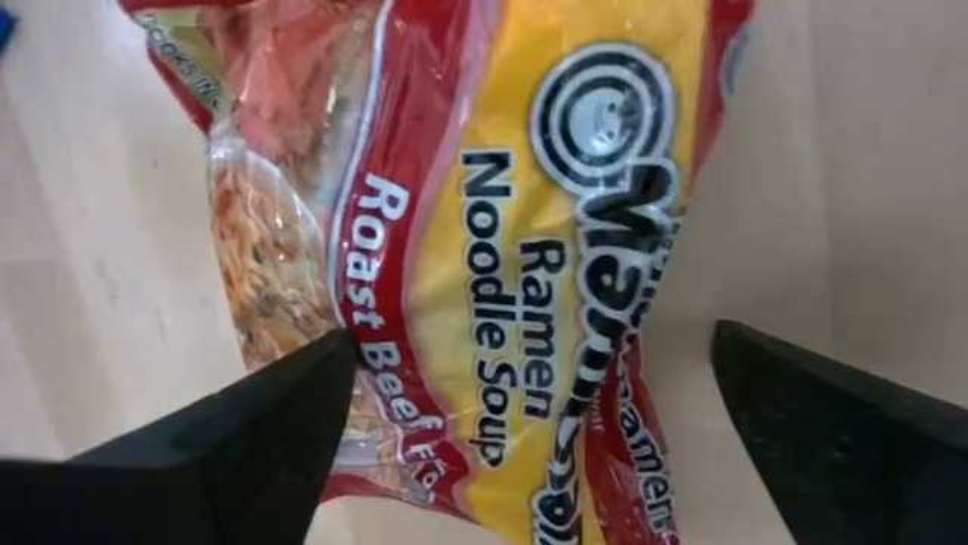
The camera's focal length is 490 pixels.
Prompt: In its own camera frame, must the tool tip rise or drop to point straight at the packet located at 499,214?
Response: up

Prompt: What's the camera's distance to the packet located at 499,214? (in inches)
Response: 3.2

